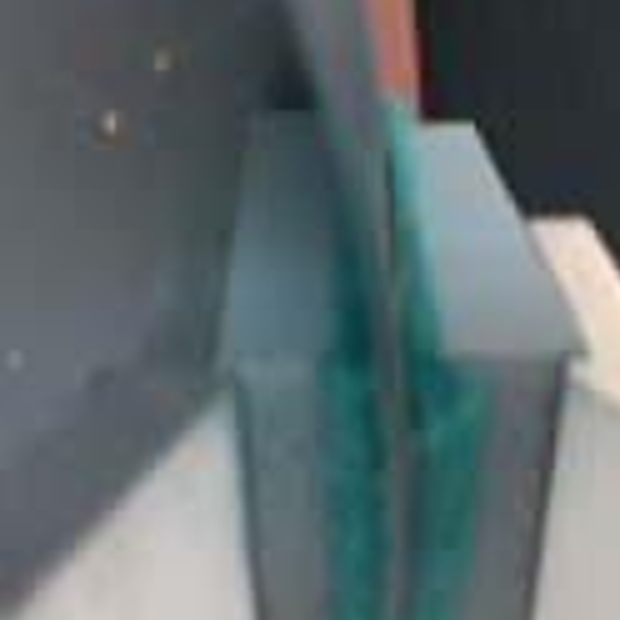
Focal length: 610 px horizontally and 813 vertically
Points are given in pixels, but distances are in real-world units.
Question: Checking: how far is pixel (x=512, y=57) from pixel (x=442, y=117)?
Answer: Looks like 2.3cm.

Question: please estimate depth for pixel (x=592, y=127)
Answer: It's roughly 18.0cm from the lens.

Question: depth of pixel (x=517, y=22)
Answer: Looks like 17.1cm.

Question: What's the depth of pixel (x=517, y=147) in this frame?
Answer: Somewhere near 18.2cm.

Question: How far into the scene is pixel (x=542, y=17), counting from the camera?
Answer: I'd estimate 17.1cm.

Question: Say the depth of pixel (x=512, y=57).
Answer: 17.4cm.

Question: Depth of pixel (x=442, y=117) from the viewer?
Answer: It's about 17.8cm away.

